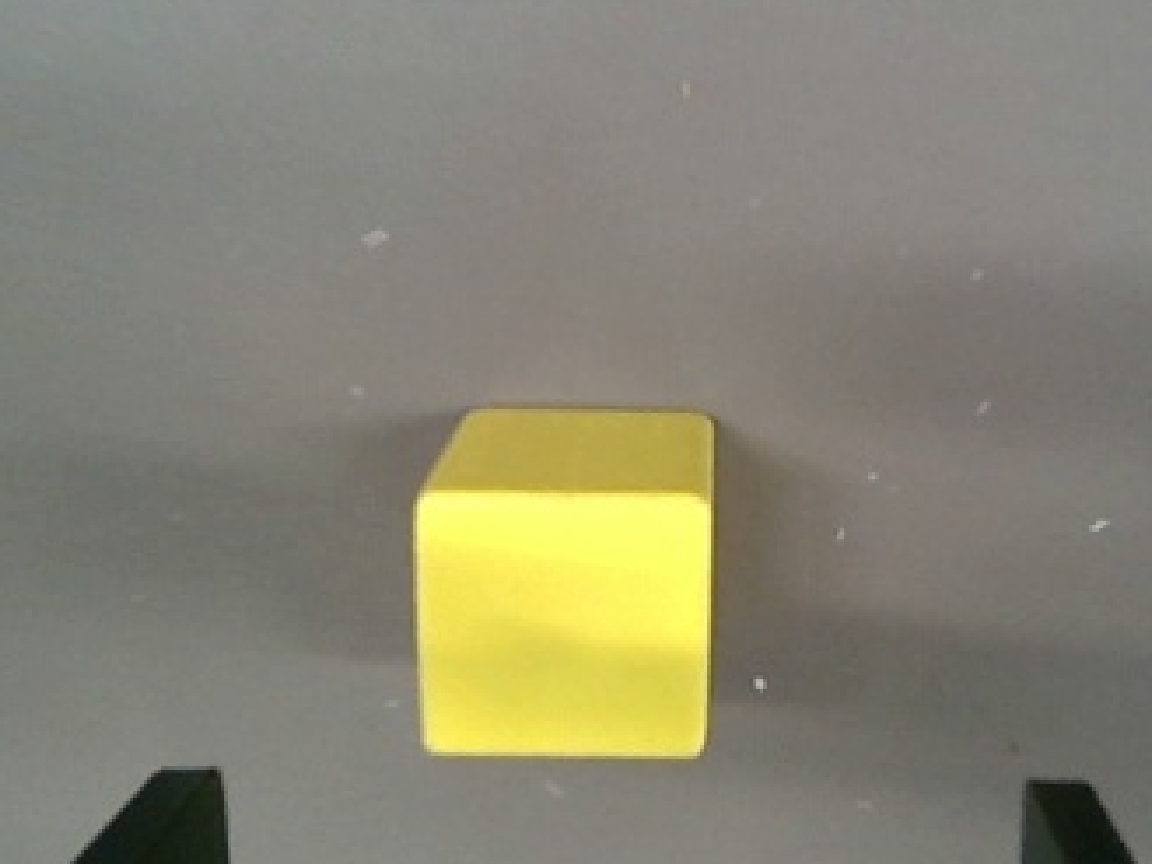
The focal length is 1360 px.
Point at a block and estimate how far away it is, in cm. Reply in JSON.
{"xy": [572, 585], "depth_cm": 23.5}
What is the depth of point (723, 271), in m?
0.27
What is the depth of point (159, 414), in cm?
27.8
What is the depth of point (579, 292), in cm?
27.1
